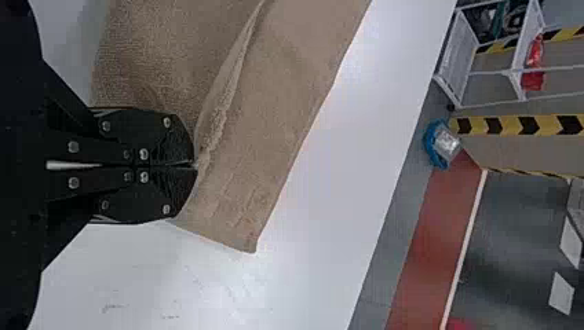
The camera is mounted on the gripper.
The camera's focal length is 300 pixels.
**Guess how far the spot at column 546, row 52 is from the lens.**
That's 1901 millimetres.

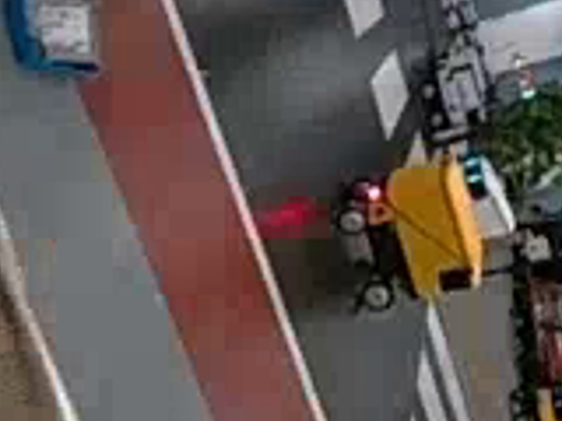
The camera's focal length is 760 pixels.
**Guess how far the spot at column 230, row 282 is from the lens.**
That's 2942 millimetres.

